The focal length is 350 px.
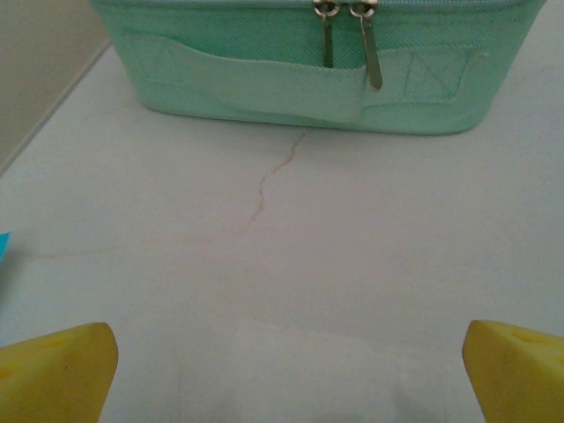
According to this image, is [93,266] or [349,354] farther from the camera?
[93,266]

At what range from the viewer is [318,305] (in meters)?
0.160

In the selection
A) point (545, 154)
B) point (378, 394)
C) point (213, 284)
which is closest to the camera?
point (378, 394)

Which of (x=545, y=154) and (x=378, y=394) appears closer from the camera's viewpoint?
(x=378, y=394)

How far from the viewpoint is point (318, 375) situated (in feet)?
0.469

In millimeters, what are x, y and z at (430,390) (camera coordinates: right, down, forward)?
(58, 71, 135)

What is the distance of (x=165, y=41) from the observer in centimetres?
19.1

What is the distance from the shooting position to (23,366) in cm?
7.0

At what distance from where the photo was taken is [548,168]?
18.8cm

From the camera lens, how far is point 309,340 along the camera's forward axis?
5.96 inches

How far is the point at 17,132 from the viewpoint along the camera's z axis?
0.878 feet

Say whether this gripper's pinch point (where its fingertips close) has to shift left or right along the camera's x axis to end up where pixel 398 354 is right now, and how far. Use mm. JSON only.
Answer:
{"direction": "right", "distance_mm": 47}

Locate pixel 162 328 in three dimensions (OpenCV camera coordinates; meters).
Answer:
(-0.056, 0.055, 0.162)

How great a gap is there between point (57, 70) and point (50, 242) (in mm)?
215

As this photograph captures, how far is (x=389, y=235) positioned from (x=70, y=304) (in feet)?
0.542

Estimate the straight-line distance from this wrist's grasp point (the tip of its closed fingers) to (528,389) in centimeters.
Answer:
5.4

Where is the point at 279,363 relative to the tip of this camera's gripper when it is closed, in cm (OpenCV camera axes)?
(-0.3, 3.0, 5.4)

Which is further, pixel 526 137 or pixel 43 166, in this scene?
pixel 43 166

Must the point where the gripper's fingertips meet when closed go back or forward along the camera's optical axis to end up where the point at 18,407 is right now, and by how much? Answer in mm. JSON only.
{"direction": "back", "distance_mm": 31}

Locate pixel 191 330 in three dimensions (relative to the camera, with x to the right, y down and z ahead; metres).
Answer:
(-0.042, 0.055, 0.159)

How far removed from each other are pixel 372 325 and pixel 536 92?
0.193 m

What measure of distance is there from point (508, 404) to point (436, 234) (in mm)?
105

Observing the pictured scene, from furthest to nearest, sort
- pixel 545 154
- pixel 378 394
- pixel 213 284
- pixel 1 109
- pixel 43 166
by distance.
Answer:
pixel 1 109
pixel 43 166
pixel 545 154
pixel 213 284
pixel 378 394

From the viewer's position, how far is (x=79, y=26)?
359 millimetres

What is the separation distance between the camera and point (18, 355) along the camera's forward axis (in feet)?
0.240

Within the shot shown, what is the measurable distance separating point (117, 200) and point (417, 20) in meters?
0.187

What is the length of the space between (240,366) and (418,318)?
0.080 meters
